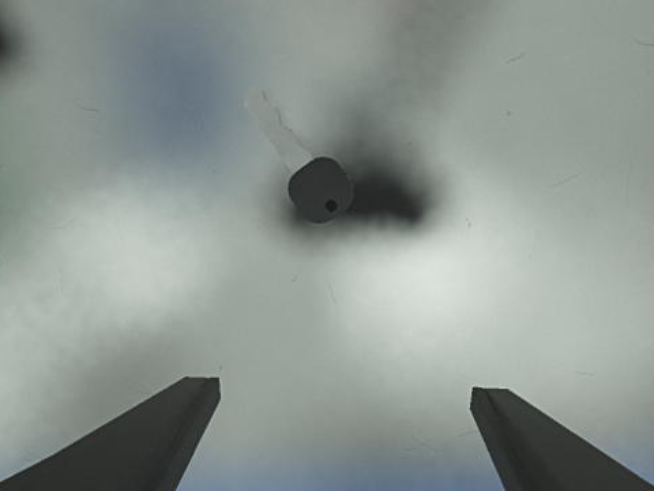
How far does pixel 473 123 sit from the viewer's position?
0.12m

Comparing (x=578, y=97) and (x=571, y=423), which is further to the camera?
(x=571, y=423)

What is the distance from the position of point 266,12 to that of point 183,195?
0.209ft

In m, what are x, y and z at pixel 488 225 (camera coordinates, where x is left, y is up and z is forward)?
(-0.054, 0.007, 0.131)

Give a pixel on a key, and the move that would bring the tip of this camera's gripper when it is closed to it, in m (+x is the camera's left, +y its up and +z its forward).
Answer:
[305,169], offset (0.010, 0.056, 0.042)

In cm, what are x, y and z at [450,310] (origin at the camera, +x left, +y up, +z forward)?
(-4.5, -2.3, 14.1)

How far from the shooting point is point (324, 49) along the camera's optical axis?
11.9cm

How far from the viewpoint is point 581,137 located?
4.73 inches

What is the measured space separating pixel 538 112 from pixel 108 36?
0.441 ft

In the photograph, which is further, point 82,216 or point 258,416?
point 258,416

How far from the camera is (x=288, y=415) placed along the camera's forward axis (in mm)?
161

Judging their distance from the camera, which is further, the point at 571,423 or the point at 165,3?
the point at 571,423

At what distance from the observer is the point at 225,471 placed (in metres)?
0.17

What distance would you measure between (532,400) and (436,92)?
0.12 meters

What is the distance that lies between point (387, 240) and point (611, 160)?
0.242 ft

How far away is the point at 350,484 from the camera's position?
0.17 metres

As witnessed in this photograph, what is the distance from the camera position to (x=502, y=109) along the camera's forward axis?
120mm

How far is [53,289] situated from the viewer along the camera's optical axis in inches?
6.00
